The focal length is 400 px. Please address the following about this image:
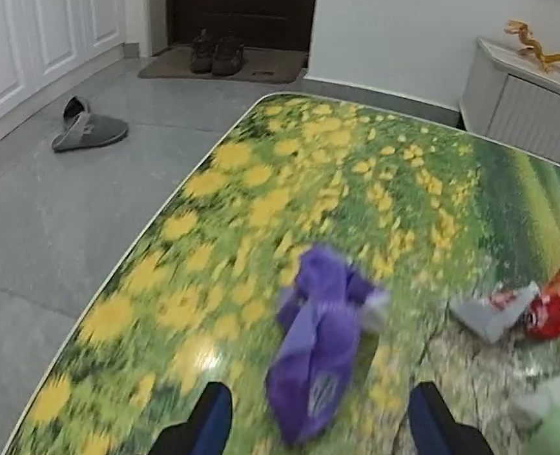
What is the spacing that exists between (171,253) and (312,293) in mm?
113

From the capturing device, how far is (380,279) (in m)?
0.23

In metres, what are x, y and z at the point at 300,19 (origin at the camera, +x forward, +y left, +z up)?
(1.899, -0.081, 1.113)

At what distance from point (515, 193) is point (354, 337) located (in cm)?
24.9

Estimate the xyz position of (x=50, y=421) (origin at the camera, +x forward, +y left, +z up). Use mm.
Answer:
(155, 117, -90)

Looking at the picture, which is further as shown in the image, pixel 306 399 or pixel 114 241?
pixel 114 241

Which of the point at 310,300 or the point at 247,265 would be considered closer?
the point at 310,300

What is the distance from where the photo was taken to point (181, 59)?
193.4 cm

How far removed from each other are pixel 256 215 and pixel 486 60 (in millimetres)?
1153

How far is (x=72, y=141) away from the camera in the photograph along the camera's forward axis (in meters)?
1.21

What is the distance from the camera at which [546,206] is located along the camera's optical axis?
303mm

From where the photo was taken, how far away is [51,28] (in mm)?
1411

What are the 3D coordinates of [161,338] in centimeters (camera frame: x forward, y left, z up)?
(19.6, 6.3, -5.6)

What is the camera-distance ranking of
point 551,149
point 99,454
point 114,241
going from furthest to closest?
point 551,149 > point 114,241 > point 99,454

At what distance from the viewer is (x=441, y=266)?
0.793 ft

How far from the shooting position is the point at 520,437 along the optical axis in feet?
0.50

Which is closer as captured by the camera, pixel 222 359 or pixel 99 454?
pixel 99 454

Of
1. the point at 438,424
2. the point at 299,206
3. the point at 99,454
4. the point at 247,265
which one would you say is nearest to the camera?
the point at 438,424

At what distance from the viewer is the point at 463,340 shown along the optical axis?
19.8 cm

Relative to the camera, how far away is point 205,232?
0.847ft

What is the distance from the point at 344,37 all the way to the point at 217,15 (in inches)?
39.83

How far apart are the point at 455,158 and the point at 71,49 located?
74.95 inches

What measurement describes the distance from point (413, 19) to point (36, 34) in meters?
1.52
